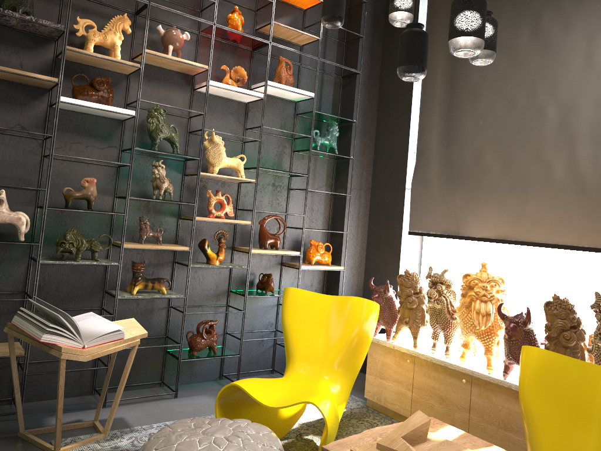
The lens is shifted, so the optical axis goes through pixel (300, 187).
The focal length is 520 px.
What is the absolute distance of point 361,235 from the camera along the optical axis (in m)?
4.87

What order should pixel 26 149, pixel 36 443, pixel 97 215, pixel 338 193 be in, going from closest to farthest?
1. pixel 36 443
2. pixel 26 149
3. pixel 97 215
4. pixel 338 193

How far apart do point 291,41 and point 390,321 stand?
99.6 inches

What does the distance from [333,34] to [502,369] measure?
3219mm

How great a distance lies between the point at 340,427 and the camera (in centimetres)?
341

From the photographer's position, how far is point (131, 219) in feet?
12.4

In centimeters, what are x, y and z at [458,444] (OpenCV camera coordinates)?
(77, 125, 252)

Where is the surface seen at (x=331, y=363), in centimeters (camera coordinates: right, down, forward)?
(19, 107, 316)

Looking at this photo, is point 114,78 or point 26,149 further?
point 114,78

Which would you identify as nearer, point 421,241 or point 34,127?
point 34,127

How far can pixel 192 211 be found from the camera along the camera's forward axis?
406 centimetres

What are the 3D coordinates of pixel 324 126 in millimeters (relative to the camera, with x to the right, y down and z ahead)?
(227, -572, 4848)

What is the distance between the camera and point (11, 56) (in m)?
3.33

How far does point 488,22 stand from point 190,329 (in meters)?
3.05

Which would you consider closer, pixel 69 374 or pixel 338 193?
pixel 69 374

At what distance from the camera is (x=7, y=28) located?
10.9 feet

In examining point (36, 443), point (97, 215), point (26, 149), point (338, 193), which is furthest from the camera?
point (338, 193)

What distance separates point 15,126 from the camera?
11.0ft

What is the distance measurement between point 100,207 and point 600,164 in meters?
3.34

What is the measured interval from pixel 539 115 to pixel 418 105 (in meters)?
1.22

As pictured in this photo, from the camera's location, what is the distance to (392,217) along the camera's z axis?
4678mm

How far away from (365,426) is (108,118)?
2.76 meters

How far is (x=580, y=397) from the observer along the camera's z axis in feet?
6.67
